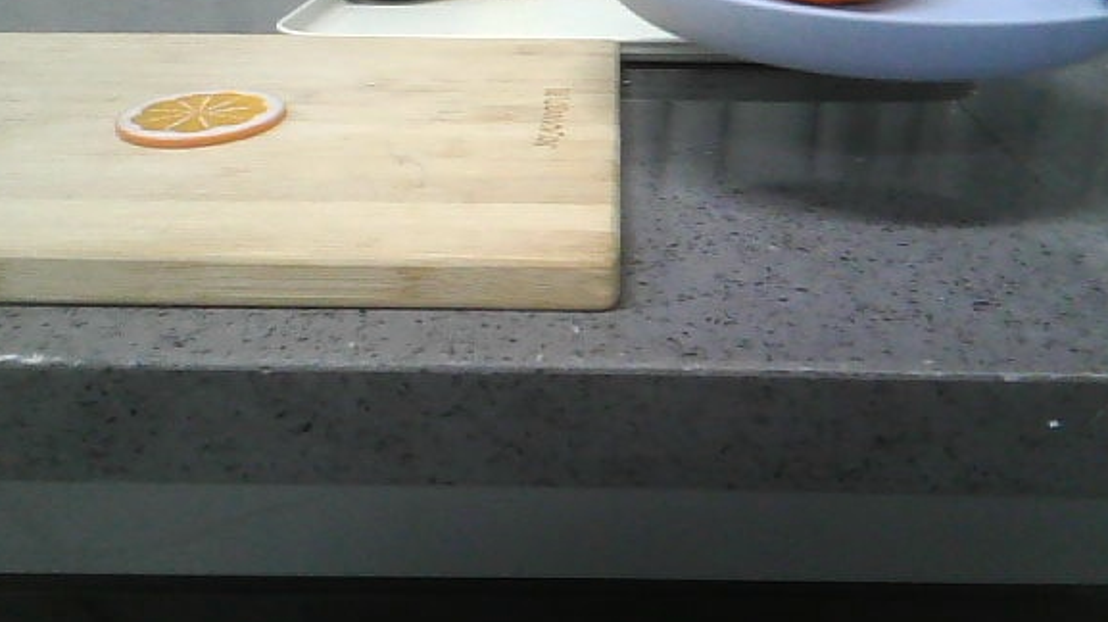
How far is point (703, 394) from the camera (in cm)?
24.4
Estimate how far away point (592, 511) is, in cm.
28.5
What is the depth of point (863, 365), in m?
0.244
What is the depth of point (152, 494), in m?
0.283
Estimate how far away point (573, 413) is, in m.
0.248
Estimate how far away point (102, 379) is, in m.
0.245
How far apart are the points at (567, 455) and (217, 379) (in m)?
0.093
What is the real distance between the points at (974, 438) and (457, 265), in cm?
14.5
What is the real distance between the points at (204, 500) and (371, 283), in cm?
9.0
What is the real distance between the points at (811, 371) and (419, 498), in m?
0.125
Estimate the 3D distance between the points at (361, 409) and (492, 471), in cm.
3.9
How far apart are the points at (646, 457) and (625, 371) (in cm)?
2.7
